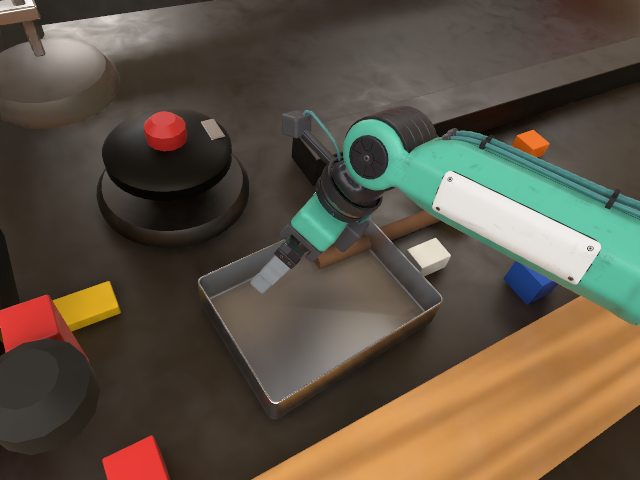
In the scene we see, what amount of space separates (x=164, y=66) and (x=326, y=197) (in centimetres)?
65.4

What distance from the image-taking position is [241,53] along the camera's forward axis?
103.9 cm

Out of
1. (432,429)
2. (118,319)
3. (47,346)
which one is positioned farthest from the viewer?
(118,319)

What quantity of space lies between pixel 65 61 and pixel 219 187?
366 mm

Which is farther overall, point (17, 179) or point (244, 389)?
point (17, 179)

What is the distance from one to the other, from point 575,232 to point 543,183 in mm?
46

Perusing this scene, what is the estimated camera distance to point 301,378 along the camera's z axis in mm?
594

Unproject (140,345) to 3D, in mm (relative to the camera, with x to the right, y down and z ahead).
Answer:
(-223, 131, 603)

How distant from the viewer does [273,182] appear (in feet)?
2.644

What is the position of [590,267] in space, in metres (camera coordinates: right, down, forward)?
(0.199, 0.020, 0.358)

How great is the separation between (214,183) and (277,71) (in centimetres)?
42.8

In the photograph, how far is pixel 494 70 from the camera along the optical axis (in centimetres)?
110.5

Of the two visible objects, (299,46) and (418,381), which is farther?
(299,46)

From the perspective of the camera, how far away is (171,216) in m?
0.702

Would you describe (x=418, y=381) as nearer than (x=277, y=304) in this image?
Yes

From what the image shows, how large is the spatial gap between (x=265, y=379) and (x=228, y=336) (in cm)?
7.2

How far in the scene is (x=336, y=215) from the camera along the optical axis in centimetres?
50.1

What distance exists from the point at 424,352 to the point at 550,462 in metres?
0.185

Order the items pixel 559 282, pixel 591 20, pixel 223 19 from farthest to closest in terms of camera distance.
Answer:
pixel 591 20 > pixel 223 19 > pixel 559 282

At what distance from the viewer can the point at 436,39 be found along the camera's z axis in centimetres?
116.7

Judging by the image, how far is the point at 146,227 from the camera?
68.6cm

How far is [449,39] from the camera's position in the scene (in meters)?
1.174

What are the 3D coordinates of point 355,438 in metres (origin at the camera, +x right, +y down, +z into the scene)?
(0.037, 0.209, 0.511)
